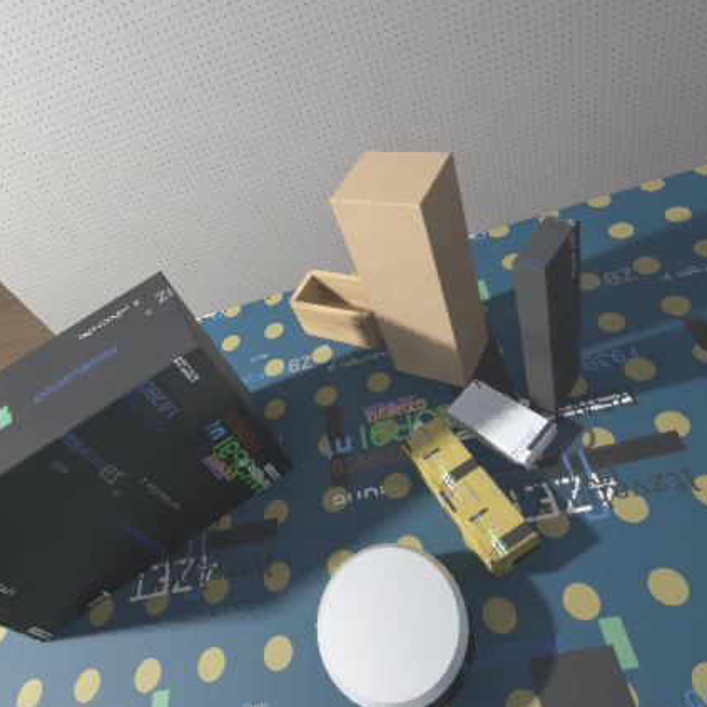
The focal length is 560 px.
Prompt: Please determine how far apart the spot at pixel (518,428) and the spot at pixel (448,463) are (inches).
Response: 2.2 inches.

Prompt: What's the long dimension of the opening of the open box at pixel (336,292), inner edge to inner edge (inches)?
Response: 2.8 inches.

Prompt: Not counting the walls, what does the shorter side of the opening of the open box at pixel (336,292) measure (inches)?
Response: 1.3 inches.

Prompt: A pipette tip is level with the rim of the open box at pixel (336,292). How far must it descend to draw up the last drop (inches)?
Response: 1.4 inches.

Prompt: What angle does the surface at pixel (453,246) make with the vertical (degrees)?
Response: 0 deg.

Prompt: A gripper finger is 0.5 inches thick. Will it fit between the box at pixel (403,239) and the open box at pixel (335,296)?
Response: Yes.

